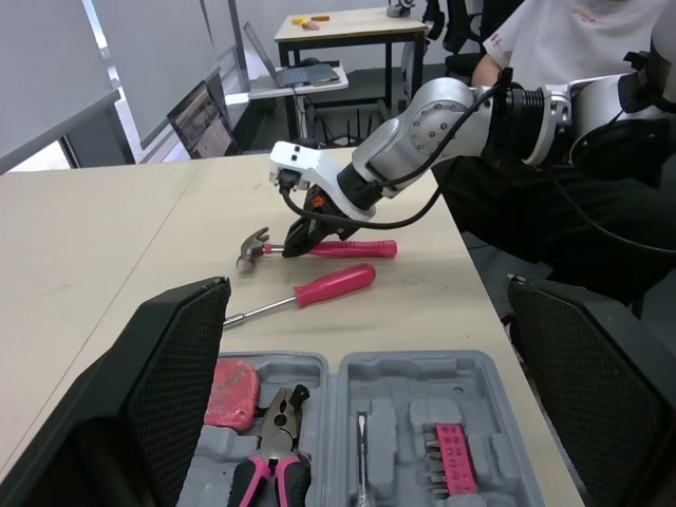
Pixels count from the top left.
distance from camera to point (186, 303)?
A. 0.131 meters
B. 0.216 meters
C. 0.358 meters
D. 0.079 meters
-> D
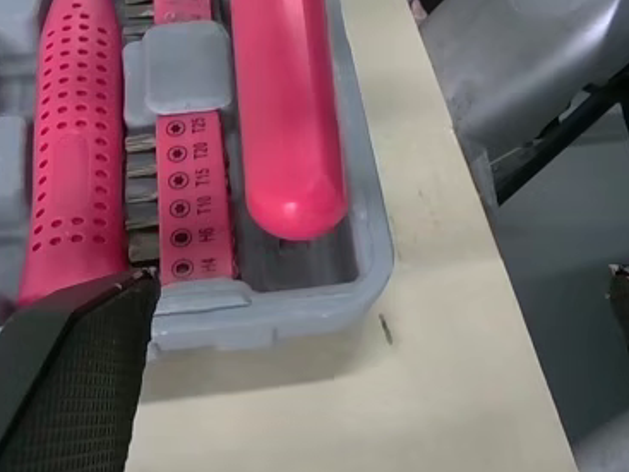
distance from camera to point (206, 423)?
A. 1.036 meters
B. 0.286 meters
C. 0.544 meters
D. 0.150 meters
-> D
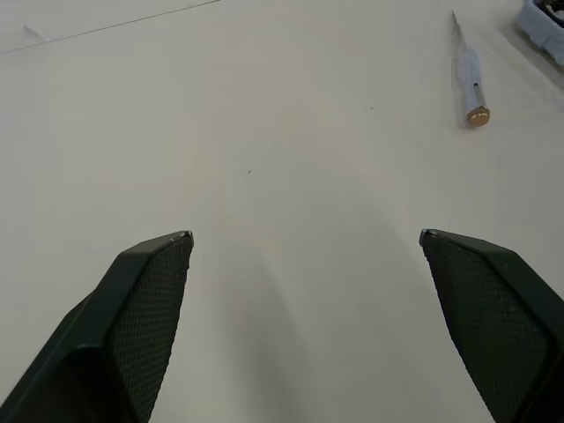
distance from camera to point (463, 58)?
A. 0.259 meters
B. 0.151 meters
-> A
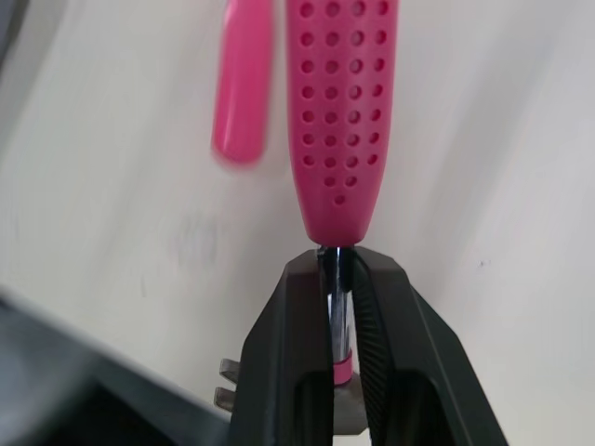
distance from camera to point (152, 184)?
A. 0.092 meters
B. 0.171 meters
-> B
